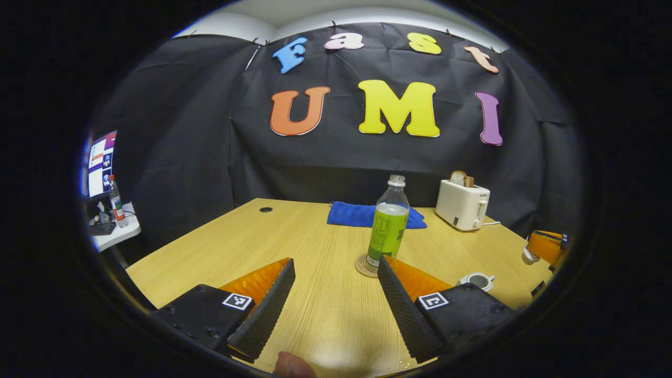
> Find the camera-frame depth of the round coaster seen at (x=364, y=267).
around 28.6 cm
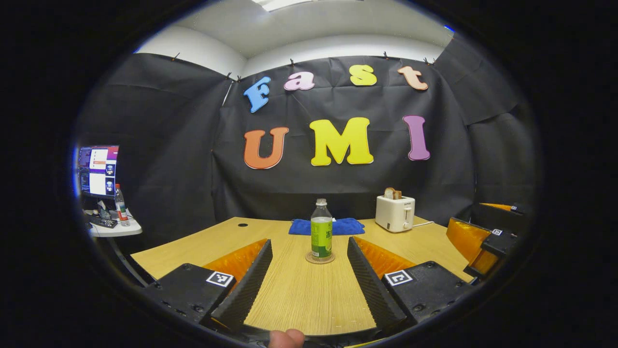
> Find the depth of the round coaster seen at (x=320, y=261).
around 36.0 cm
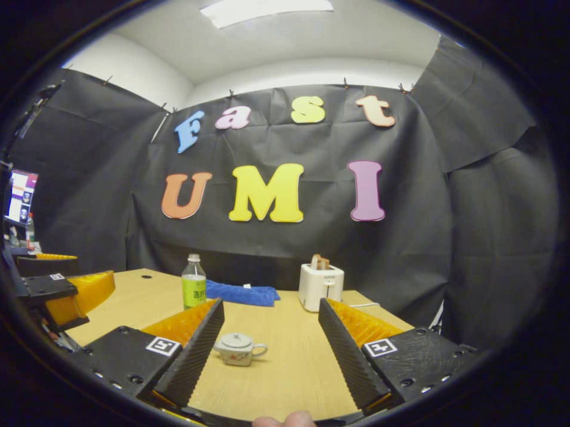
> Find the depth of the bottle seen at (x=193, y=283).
around 38.5 cm
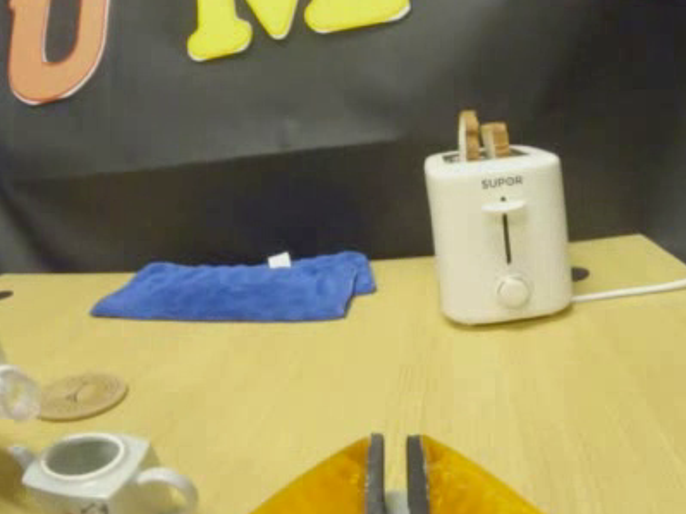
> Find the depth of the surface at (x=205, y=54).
around 85.4 cm
